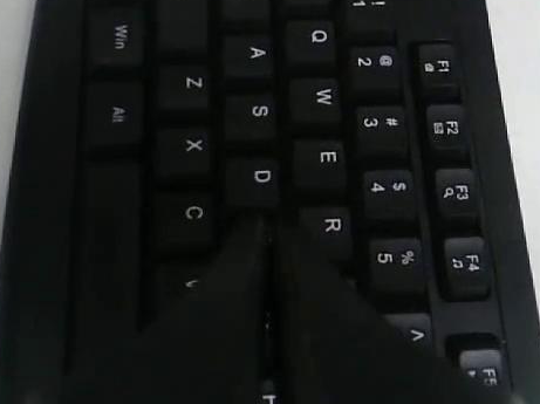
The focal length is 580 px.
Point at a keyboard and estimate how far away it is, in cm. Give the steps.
Position in the image: (293, 74)
Edges: (11, 178), (513, 176)
Apparent span = √((513 - 11)² + (178 - 176)²) = 502 px
Real span ≈ 14.3 cm
Distance from the camera = focal length × real span / apparent span = 580 × 14.3 / 502 = 16.5 cm
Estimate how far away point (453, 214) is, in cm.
16.0
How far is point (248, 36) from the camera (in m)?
0.172
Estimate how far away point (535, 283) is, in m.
0.179
